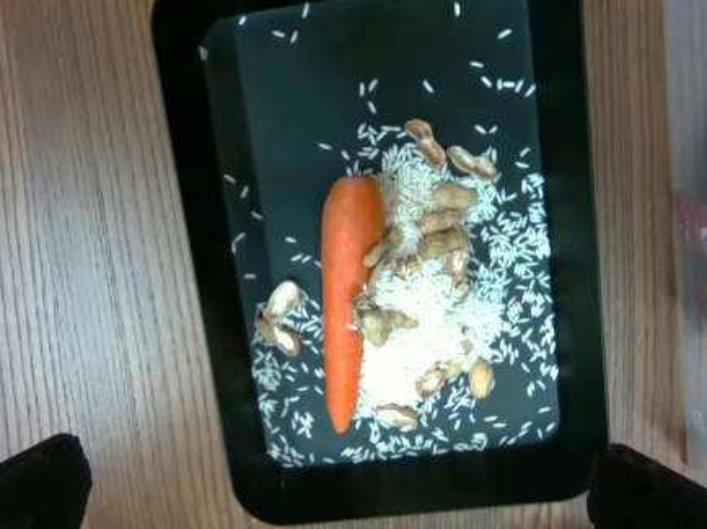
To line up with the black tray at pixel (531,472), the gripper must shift right.
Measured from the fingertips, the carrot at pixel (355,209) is 17.3 centimeters away.
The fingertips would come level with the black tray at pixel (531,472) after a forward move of 14.3 centimeters.
